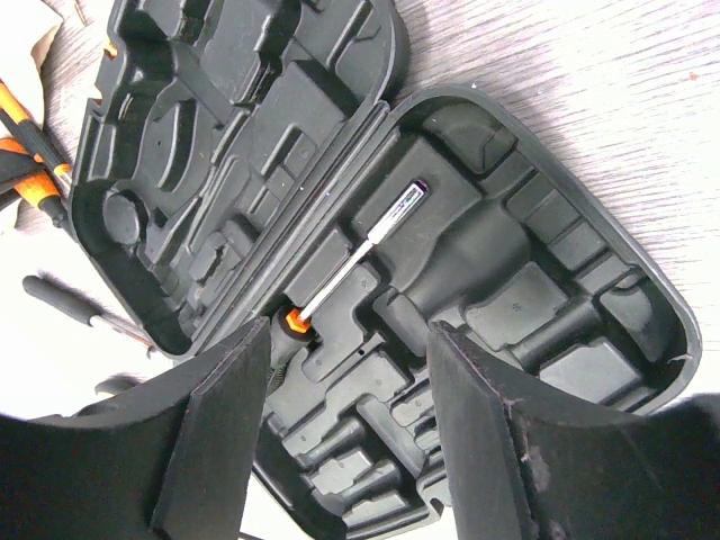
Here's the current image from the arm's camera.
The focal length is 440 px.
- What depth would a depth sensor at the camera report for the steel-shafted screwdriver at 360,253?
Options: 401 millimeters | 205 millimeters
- 205 millimeters
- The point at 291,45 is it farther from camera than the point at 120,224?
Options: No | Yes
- No
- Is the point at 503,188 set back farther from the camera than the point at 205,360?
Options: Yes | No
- Yes
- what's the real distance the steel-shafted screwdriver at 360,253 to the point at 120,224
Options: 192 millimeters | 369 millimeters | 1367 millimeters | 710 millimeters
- 192 millimeters
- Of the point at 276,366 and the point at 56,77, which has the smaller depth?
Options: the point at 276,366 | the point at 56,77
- the point at 276,366
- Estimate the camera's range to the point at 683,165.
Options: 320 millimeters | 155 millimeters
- 155 millimeters
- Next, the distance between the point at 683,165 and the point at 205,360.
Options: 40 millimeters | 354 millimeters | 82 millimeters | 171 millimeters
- 171 millimeters
